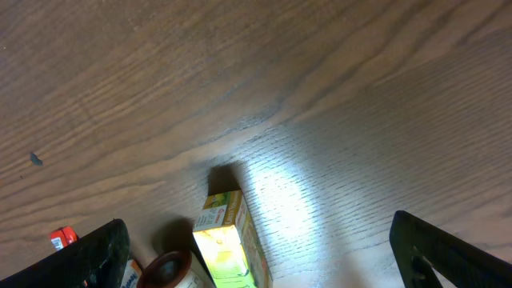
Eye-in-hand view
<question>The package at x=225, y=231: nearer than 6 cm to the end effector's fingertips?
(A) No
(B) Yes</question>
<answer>A</answer>
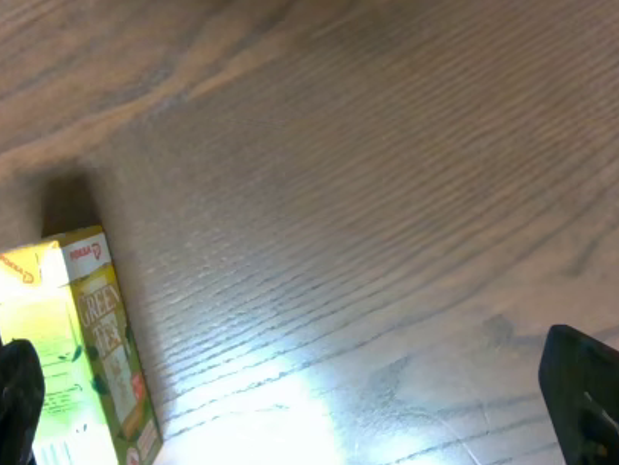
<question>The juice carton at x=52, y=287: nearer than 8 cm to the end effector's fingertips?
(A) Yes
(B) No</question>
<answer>B</answer>
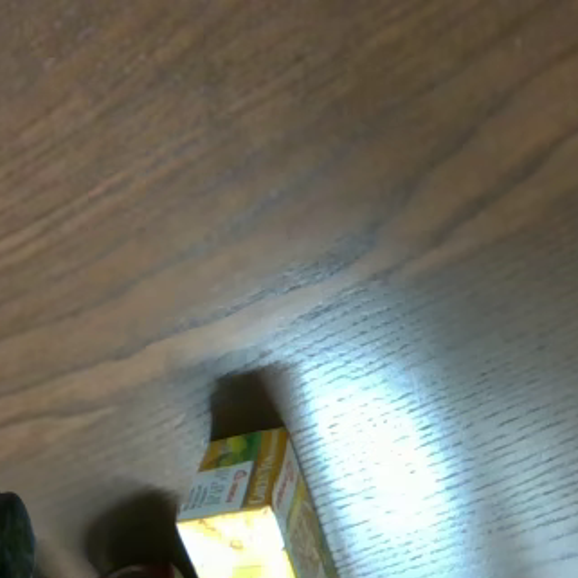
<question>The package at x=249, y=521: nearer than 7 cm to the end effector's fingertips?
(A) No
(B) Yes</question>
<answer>A</answer>
